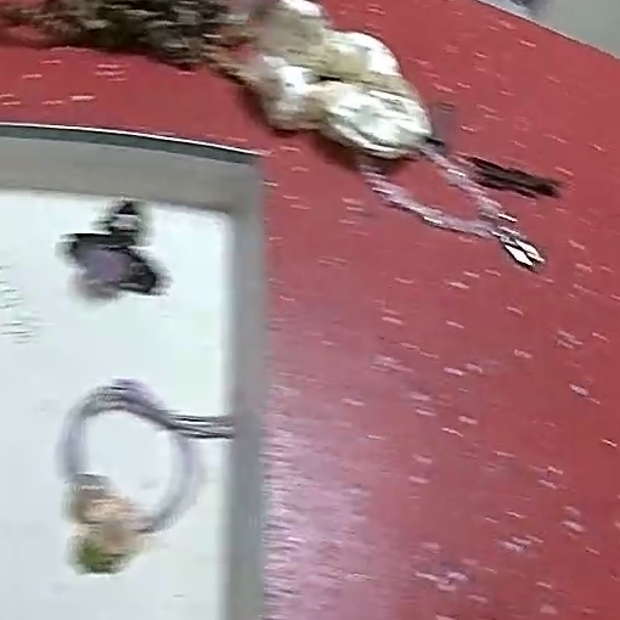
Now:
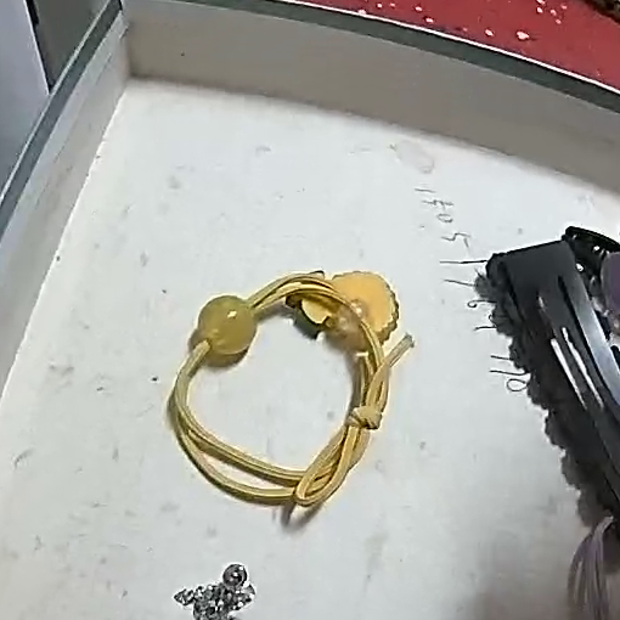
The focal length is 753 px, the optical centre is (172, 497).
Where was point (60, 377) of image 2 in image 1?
out of view
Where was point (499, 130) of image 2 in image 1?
[31, 176]
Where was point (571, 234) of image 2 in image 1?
[64, 236]
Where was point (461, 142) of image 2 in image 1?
[8, 190]
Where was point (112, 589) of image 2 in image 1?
out of view
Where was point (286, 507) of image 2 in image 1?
out of view
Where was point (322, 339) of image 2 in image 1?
out of view
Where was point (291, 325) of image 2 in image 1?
out of view
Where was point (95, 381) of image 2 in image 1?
out of view
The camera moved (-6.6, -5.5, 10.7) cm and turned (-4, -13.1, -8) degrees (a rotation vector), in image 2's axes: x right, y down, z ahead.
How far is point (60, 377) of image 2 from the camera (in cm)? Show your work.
Same point in image 1: out of view, so can't triangulate
Depth by eye ~ 17.5 cm
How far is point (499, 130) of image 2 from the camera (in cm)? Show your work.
Same point in image 1: (31, 176)
Lens distortion: too large to triangulate
Depth by eye ~ 18.3 cm
